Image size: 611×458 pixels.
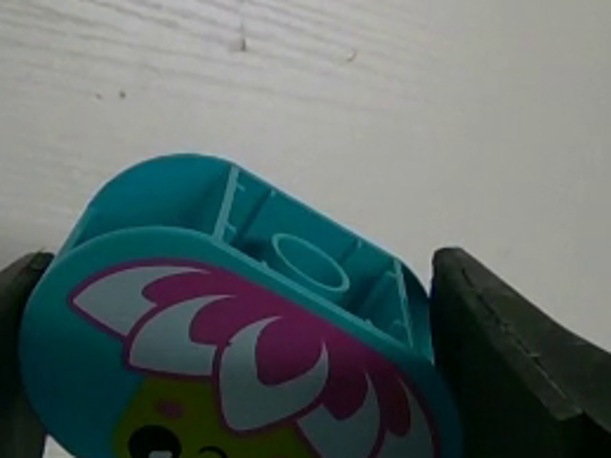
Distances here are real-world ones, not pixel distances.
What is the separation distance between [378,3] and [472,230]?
8.6 cm

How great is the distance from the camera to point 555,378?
0.305 ft

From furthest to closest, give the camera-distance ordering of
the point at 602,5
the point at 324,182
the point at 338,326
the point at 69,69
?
1. the point at 602,5
2. the point at 324,182
3. the point at 69,69
4. the point at 338,326

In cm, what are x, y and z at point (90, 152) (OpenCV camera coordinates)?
(-6.5, -2.3, 28.0)

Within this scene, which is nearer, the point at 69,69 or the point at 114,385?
the point at 114,385

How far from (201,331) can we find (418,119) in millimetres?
213

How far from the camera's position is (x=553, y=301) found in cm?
34.6

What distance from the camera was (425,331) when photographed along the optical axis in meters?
0.139

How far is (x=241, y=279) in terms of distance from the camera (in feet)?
0.380

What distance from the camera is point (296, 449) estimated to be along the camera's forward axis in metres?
0.122

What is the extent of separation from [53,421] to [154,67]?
7.00 inches

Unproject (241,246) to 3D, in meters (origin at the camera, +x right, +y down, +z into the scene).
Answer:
(-0.009, 0.002, 0.138)

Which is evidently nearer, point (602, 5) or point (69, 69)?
point (69, 69)

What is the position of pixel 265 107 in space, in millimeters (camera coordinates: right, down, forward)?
(-13, -39, 298)

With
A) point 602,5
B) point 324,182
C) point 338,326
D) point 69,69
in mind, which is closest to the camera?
point 338,326

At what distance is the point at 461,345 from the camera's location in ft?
0.416

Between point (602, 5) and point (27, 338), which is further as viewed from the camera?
point (602, 5)

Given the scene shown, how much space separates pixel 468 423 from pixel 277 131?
0.187m

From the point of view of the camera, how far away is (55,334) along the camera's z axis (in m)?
0.119

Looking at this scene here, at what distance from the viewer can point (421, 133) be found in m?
0.318

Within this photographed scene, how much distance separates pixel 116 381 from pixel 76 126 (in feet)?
0.564

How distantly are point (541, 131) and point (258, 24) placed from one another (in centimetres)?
11.2

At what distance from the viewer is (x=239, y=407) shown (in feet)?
0.393
